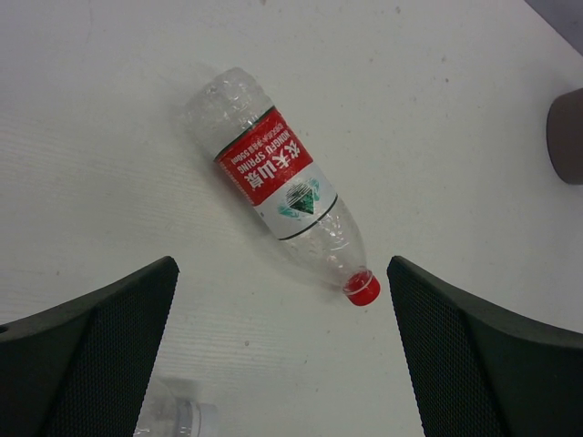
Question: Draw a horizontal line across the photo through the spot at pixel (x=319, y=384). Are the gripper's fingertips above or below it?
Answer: above

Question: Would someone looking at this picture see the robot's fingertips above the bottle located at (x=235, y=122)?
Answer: no

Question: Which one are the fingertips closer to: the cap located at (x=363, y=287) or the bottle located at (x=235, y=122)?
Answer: bottle

